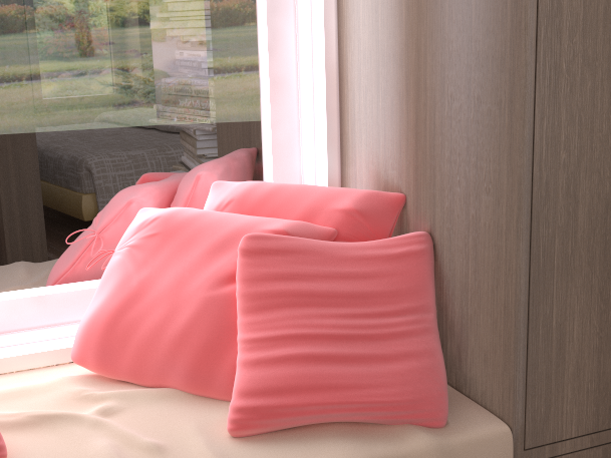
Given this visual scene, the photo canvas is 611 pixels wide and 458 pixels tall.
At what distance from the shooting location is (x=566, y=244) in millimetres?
1351

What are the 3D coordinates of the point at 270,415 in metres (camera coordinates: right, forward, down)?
(-0.05, 1.34, 0.28)

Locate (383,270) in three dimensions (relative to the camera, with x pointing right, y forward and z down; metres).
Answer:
(0.13, 1.47, 0.07)

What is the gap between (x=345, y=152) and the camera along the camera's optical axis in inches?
71.5

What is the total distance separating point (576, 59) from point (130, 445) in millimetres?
867

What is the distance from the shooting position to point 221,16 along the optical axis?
181 cm

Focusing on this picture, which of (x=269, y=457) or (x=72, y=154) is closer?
(x=269, y=457)

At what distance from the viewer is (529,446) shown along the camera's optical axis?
140cm

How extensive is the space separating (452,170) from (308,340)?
0.36 m

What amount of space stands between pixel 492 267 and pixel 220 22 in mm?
791

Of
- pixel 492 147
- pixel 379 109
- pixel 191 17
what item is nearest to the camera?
pixel 492 147

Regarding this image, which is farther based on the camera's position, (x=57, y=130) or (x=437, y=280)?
(x=57, y=130)

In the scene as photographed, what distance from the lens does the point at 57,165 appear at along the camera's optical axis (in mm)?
1735

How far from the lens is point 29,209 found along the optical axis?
1730mm

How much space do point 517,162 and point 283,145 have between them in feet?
2.30

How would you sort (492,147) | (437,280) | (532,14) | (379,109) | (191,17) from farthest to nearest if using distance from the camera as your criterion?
(191,17) → (379,109) → (437,280) → (492,147) → (532,14)

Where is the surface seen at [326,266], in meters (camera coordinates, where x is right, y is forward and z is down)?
(0.03, 1.48, 0.06)

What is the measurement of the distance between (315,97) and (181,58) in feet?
0.94

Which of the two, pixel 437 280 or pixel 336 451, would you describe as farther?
pixel 437 280

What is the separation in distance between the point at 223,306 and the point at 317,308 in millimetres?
167

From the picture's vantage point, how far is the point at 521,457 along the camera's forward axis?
55.1 inches

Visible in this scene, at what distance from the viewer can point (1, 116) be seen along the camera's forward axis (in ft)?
5.50

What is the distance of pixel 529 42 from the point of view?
1.26 metres
